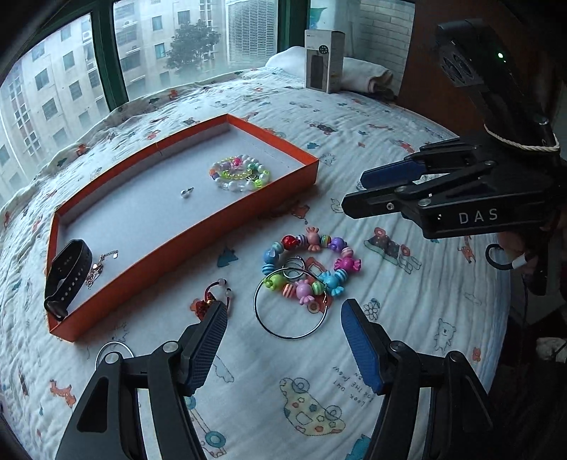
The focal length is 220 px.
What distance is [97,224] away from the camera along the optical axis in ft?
0.631

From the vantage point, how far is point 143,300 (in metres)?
0.147

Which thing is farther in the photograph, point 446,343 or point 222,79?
point 222,79

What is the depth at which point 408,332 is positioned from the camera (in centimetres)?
13.2

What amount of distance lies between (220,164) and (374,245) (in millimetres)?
186

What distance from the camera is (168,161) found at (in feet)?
0.843

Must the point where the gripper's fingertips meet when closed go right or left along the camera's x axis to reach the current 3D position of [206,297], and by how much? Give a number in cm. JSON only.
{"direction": "left", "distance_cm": 5.3}

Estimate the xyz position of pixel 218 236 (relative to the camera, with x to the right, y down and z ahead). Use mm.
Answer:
(-55, -8, 178)

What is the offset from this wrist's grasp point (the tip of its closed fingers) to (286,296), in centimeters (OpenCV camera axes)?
(0.2, 0.0, 1.7)

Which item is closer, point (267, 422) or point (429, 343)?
point (267, 422)

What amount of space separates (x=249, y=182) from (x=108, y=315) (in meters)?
0.186

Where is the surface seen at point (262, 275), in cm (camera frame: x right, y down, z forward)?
(-1.6, 2.2, 16.4)

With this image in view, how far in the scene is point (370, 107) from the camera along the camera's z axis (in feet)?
1.307

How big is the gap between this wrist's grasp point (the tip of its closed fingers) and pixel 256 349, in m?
0.037

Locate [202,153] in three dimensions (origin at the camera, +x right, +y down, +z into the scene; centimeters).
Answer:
(-11.1, -12.7, 26.4)

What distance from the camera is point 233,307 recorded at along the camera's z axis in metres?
0.148

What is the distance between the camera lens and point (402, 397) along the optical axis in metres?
0.047

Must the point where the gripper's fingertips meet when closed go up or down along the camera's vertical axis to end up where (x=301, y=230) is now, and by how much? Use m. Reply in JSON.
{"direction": "up", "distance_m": 0.049}

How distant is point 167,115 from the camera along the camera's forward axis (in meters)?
0.369

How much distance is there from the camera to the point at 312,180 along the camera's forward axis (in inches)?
8.62

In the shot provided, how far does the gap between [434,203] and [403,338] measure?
0.099m

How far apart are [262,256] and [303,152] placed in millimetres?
118

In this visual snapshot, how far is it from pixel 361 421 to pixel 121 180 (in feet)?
1.209

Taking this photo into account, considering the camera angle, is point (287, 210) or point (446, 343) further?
point (287, 210)

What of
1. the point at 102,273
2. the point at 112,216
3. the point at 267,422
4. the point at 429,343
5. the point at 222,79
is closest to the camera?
the point at 267,422

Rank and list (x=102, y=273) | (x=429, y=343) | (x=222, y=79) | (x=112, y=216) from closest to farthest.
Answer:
(x=429, y=343)
(x=102, y=273)
(x=112, y=216)
(x=222, y=79)

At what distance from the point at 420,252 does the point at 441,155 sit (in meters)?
0.090
